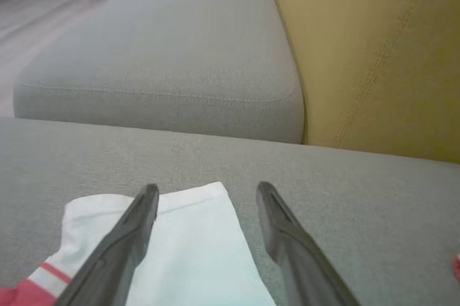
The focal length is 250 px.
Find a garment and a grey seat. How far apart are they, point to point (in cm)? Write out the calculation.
Garment: at (197, 288), depth ≈ 15.3 cm
Grey seat: at (173, 63), depth ≈ 43.7 cm
Difference across the image ≈ 27.1 cm
Depth difference = 43.7 − 15.3 = 28.4 cm
Distance = √(difference across the image² + depth difference²) = √(27.1² + 28.4²) = 39.3 cm
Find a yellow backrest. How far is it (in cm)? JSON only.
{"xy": [405, 37], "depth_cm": 26.3}
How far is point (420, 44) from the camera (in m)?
0.259
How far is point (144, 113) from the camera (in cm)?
42.0
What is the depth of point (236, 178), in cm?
23.1
